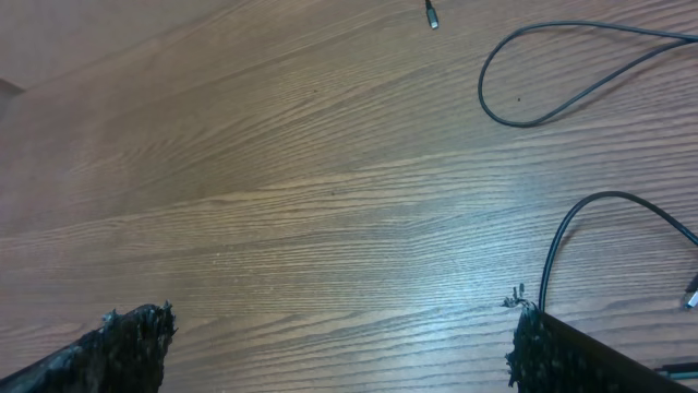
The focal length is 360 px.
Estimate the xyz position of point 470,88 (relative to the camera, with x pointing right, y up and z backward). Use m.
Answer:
(0.142, 0.120, -0.401)

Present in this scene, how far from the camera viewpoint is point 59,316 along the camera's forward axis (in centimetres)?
54.6

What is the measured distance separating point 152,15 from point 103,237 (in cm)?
41.8

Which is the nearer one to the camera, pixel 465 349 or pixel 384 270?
pixel 465 349

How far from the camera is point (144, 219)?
0.54 meters

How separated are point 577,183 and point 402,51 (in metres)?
0.26

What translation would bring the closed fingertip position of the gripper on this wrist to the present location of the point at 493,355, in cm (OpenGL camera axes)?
(13.1, -10.7, -21.6)

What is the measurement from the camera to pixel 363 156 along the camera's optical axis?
16.81 inches

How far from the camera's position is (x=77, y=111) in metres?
0.73

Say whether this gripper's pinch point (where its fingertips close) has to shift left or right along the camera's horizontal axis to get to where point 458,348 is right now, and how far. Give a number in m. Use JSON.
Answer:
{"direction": "right", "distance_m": 0.104}

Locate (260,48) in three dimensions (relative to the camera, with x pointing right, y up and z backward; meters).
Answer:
(-0.137, 0.234, -0.565)

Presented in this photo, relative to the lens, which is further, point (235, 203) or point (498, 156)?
point (235, 203)

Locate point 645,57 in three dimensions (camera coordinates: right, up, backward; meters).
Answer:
(0.290, 0.133, -0.340)

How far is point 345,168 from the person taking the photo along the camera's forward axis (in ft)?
1.42

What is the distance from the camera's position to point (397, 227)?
38.3 cm

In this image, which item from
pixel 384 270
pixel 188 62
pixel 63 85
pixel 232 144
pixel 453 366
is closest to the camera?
pixel 453 366

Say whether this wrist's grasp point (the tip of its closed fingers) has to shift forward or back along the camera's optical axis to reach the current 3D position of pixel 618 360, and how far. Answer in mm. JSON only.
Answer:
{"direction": "back", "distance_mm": 30}

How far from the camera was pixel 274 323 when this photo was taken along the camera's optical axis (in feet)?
1.32

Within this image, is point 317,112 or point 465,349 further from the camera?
point 317,112

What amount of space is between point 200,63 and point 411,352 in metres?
0.57

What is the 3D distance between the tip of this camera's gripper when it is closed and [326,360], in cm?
30.6

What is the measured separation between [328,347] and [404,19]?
41.9cm

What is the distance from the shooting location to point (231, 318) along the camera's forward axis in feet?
1.40

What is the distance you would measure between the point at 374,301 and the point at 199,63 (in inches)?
20.06

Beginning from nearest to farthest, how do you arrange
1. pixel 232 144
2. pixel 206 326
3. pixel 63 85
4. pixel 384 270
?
pixel 384 270, pixel 206 326, pixel 232 144, pixel 63 85

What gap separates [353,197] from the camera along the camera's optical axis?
1.361 ft

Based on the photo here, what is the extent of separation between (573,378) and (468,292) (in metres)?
0.28
